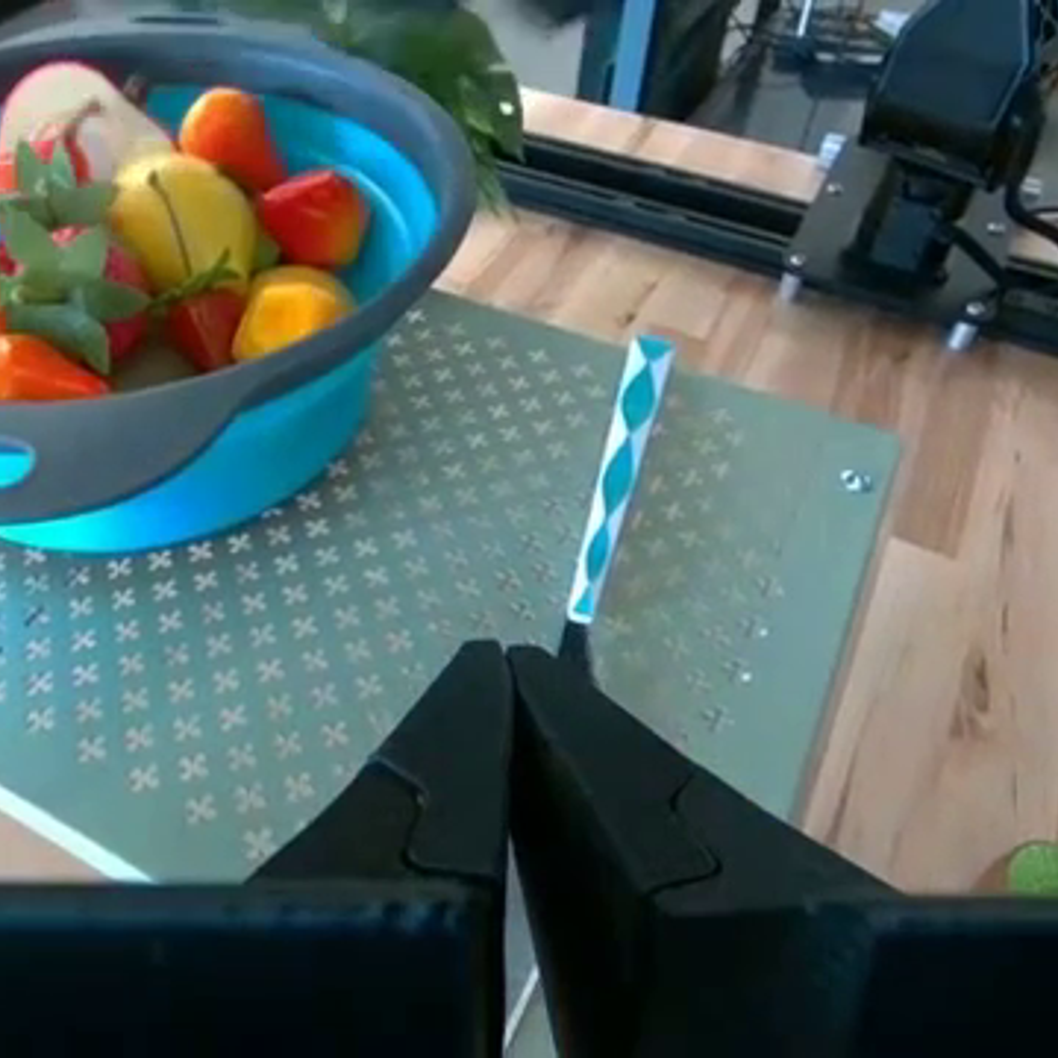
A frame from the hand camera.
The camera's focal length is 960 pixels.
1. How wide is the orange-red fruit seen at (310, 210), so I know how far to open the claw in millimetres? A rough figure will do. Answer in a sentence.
The estimated width of the orange-red fruit seen at (310, 210) is 29 mm.
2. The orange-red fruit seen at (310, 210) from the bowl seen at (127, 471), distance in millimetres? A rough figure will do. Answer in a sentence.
In the real scene, the orange-red fruit seen at (310, 210) and the bowl seen at (127, 471) are separated by 142 mm, point to point.
